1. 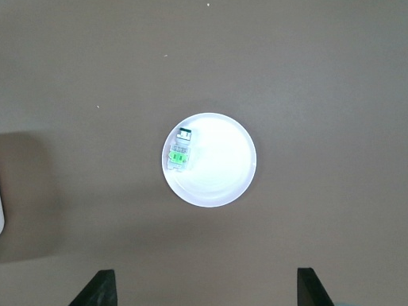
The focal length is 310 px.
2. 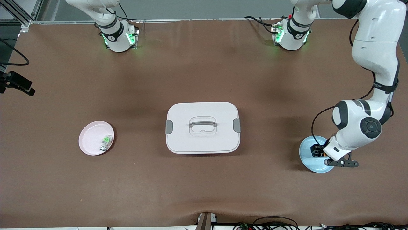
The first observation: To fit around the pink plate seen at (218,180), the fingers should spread 18.3 cm.
